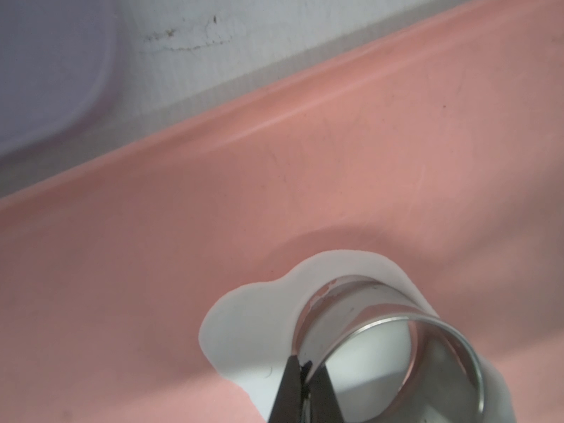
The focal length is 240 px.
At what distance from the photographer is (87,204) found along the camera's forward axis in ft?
0.315

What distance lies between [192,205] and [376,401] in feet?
0.392

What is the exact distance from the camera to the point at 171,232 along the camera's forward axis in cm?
10.1

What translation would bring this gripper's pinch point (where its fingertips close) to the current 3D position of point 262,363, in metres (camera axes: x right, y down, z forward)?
(-0.012, 0.014, 0.018)

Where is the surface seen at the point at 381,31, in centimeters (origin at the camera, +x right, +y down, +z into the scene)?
(4.4, -7.4, 10.5)

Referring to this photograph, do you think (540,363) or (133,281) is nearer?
(133,281)

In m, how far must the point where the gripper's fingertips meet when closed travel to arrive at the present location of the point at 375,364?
0.045

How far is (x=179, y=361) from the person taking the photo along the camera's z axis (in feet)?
0.345

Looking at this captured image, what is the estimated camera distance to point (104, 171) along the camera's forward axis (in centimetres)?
9.5

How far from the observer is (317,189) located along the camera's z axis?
0.107 m

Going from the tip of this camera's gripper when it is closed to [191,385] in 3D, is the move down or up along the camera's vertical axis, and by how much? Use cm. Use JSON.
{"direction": "down", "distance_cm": 2.0}

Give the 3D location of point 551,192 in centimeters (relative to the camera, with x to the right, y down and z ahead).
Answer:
(14.0, -1.0, 11.9)

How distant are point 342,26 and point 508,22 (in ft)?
0.259

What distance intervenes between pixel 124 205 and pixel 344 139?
9.7cm

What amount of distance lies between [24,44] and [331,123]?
0.383 feet

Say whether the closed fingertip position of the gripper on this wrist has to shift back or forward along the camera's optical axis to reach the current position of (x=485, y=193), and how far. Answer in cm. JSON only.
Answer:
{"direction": "forward", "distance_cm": 2.2}

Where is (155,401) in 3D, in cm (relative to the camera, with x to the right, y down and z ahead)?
(-5.7, 8.1, 10.5)

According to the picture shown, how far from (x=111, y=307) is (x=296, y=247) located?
8.2 cm

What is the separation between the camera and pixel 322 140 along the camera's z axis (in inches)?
4.17

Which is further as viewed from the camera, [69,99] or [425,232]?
[425,232]

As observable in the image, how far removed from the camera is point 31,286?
0.314 feet

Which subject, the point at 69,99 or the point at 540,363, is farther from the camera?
the point at 540,363

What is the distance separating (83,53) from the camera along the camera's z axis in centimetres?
9.3

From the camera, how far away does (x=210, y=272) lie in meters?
0.104
